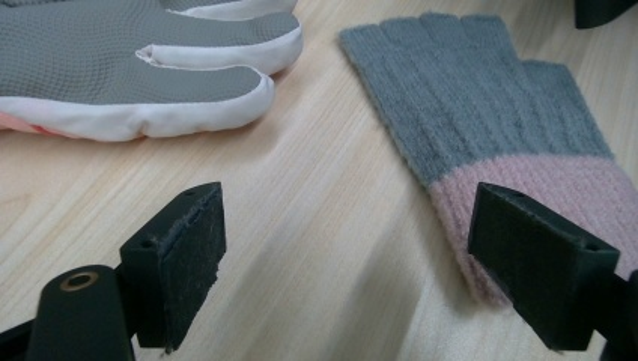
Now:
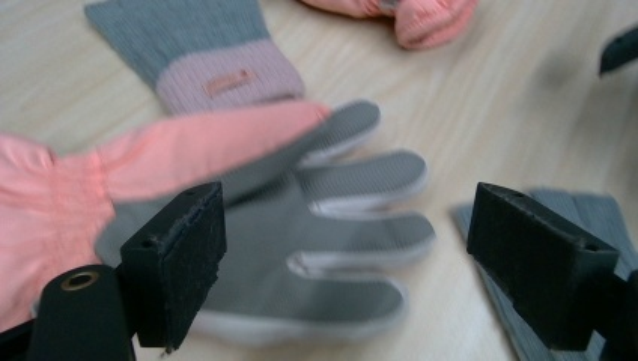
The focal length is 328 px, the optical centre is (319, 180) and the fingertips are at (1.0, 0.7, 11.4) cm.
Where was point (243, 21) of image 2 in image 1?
out of view
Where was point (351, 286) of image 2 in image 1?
[207, 74]
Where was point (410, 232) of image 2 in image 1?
[275, 26]
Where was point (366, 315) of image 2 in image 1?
[222, 94]
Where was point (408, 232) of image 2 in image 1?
[273, 26]
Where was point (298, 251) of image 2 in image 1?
[150, 46]
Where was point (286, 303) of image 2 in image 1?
[136, 88]
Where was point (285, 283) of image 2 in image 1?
[133, 73]
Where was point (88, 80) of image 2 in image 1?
out of view
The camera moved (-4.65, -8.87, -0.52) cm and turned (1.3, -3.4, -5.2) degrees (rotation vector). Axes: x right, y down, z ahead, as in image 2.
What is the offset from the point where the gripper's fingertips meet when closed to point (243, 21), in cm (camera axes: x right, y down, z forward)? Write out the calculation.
In image 1: out of view, so can't triangulate
Depth ≈ 24.3 cm
Right of the camera = (x - centre x) * depth / focal length = (243 - 319) * 24.3 / 328 = -5.6 cm
Down from the camera = (y - centre y) * depth / focal length = (21 - 180) * 24.3 / 328 = -11.8 cm
From the fingertips = (right, down, depth) - fingertips = (-5.6, -11.8, 24.3) - (1.0, 0.7, 11.4) = (-6.6, -12.5, 12.9) cm
Between the fingers? no
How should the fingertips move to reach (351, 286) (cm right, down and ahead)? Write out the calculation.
In image 1: (207, 74)
Lens distortion: small
With the camera's turn undone = (207, 74) rotated by (-1.3, 3.4, 5.2) degrees = (238, 75)
Disparity in y = 75 - 286 = -211 px
Pixels from centre = 75 - 180 = -105 px
Depth = (focal length * move down - pixels from centre * move ahead) / disparity = (328 * (-8.87) - (-105) * (-0.52)) / (-211) = (-2909.36 - 54.6) / (-211) = -2963.96 / (-211) = 14.0 cm
Right of the camera = (x - centre x) * depth / focal length = (351 - 319) * 14.0 / 328 = 1.4 cm
Down from the camera = (y - centre y) * depth / focal length = (286 - 180) * 14.0 / 328 = 4.5 cm
From the fingertips = (right, down, depth) - fingertips = (1.4, 4.5, 14.0) - (1.0, 0.7, 11.4) = (0.4, 3.8, 2.6) cm
Between the fingers? no
